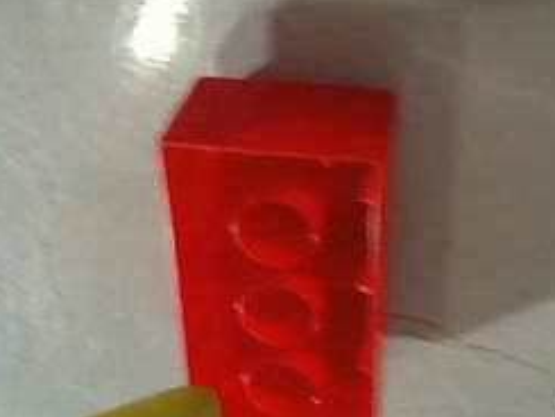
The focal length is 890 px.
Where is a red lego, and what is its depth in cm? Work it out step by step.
Pixel: (275, 162)
Opposite edges: (176, 266), (382, 278)
Apparent span = √((382 − 176)² + (278 − 266)²) = 206 px
True span ≈ 3.1 cm
Distance from the camera = focal length × true span / apparent span = 890 × 3.1 / 206 = 13.4 cm
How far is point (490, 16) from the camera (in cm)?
13.3
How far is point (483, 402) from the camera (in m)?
0.172
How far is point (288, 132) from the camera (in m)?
0.125
